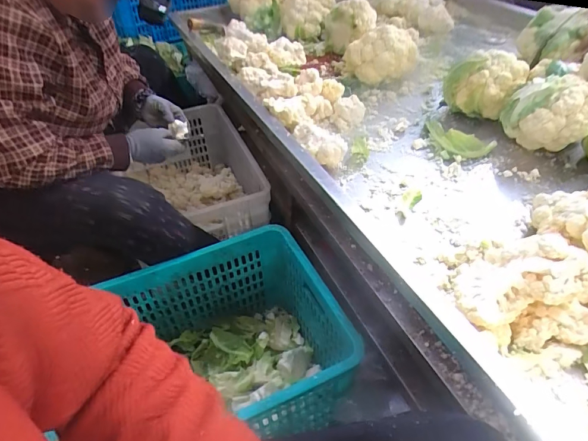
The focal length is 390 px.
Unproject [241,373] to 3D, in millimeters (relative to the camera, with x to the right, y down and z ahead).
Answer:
(-108, 316, 808)

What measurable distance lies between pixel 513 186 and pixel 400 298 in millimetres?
395

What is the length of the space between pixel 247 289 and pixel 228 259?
120 millimetres

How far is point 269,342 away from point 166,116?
0.57 m

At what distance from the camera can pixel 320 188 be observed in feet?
2.11

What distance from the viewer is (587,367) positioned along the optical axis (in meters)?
0.48

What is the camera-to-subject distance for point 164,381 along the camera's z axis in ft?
0.95

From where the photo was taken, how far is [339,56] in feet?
3.75

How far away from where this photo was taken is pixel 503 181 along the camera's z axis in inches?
30.55

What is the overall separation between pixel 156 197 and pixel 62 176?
0.17 metres

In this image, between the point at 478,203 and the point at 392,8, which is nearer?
the point at 478,203

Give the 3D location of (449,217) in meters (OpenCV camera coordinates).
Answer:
(0.276, -0.006, 0.693)

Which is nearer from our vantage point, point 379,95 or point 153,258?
point 153,258

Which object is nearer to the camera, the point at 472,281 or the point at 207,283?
the point at 472,281

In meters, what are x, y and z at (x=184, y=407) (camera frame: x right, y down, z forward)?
(-0.078, 0.132, 0.276)

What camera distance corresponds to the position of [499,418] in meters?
0.42

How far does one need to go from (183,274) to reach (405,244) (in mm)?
428

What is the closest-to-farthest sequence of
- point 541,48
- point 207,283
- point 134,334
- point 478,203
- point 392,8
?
point 134,334
point 478,203
point 207,283
point 541,48
point 392,8

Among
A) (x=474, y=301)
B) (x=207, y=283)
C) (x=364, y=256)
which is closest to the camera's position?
(x=474, y=301)

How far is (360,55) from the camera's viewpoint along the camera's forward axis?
1.03 metres

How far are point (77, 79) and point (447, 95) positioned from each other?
0.78 m

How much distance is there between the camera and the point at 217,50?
1.01 meters

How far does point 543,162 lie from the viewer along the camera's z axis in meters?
0.80
